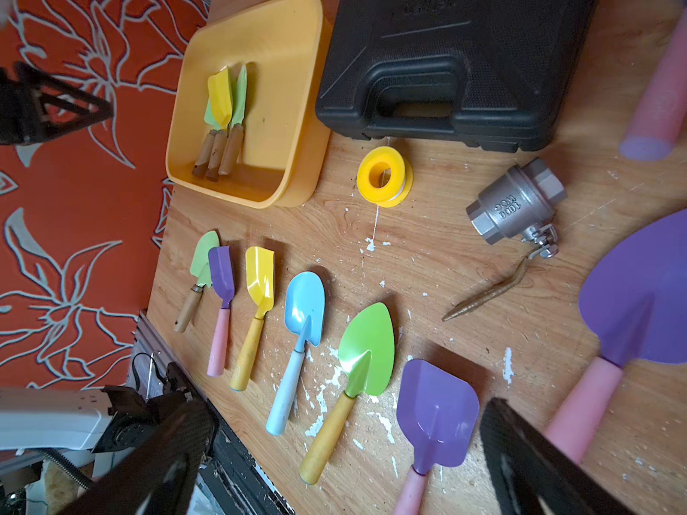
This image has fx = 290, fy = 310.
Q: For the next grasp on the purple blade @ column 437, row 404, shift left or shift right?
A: right
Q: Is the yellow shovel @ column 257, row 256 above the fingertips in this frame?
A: yes
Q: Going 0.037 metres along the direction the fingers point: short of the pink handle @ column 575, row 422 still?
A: yes
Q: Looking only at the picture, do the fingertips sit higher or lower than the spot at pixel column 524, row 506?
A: higher
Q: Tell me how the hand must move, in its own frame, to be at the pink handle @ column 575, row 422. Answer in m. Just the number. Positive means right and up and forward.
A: (0.161, -0.103, 0.070)
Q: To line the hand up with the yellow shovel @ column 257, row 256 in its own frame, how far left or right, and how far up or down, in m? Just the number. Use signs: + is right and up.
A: (-0.136, -0.115)
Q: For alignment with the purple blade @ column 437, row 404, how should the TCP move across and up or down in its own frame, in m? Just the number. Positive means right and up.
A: (0.088, -0.158)
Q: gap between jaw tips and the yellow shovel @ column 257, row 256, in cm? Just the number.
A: 37.2
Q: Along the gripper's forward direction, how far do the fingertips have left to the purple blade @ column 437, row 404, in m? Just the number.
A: 0.124
